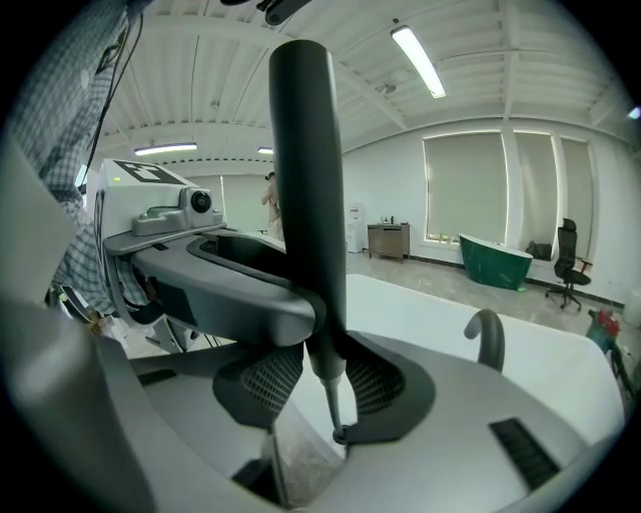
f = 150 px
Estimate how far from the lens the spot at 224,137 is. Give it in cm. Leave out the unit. 241.5
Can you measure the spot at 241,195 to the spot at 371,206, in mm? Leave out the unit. 3839
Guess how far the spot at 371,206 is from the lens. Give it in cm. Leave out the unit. 357.8
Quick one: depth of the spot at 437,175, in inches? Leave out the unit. 93.5
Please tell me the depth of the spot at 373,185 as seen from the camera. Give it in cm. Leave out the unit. 338.7
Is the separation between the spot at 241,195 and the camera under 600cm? Yes.
